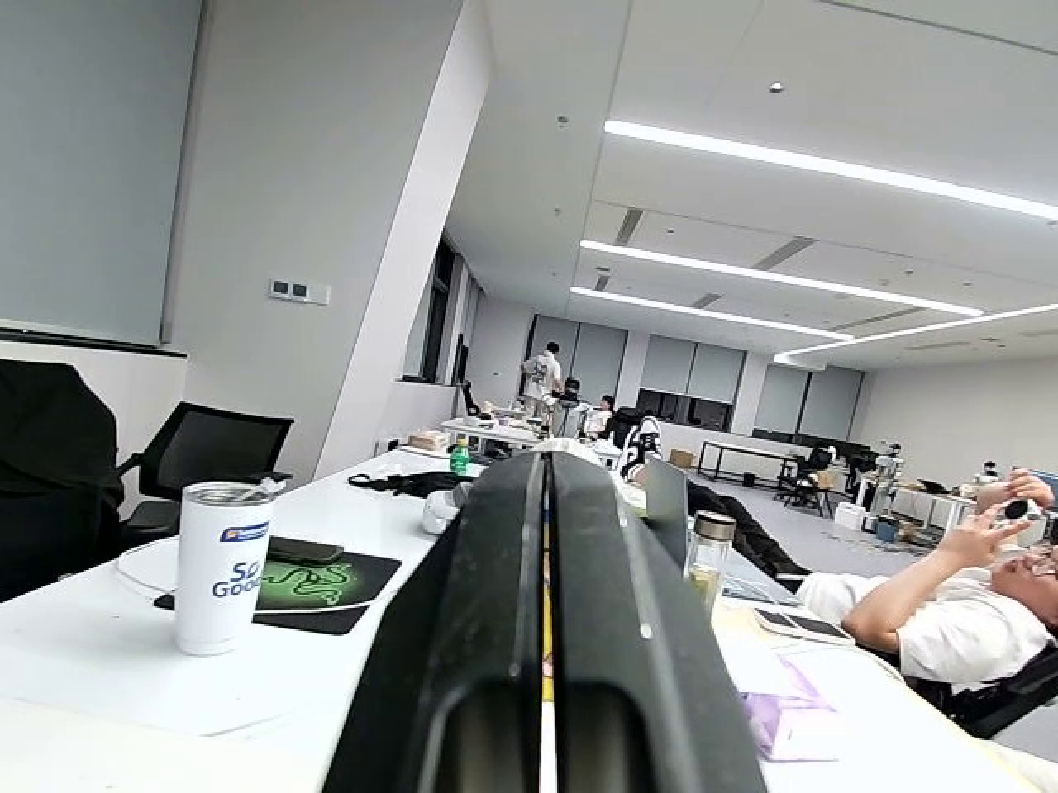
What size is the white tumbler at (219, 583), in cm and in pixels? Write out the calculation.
True size ~ 17.8 cm
Edges: (213, 653), (229, 483)
Size in pixels = sqrt((229 - 213)**2 + (653 - 483)**2) = 171 px
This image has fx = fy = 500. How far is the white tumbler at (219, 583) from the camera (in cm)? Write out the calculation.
Depth = focal length * true size / size in pixels = 500 * 17.8 / 171 = 52.0 cm
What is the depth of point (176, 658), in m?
0.515
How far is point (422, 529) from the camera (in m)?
1.087
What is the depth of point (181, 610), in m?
0.524
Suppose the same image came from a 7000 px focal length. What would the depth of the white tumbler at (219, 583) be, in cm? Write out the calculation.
Depth = focal length * true size / size in pixels = 7000 * 17.8 / 171 = 728.7 cm
